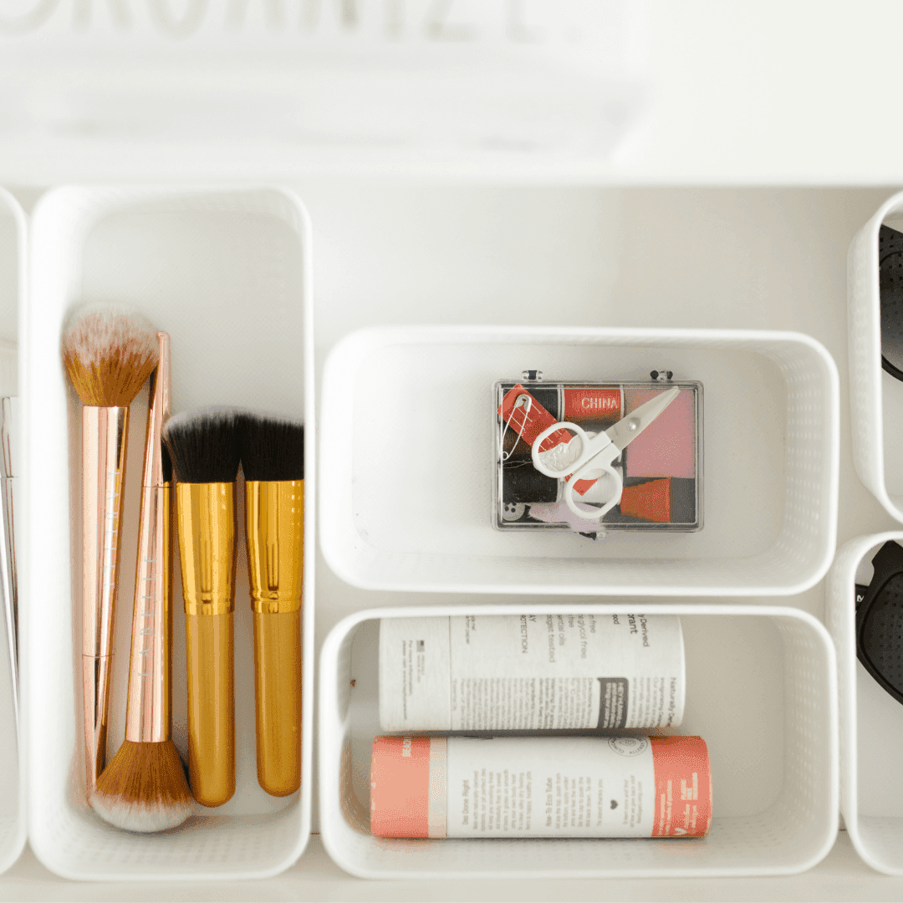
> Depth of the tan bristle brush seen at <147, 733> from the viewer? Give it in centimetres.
40.1 centimetres
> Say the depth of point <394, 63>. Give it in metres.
0.267 metres
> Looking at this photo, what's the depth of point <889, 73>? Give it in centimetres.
34.4 centimetres
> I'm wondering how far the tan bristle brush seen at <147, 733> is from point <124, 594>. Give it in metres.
0.054 metres
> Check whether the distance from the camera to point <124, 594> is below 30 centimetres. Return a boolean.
false
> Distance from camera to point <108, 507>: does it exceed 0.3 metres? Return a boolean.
true
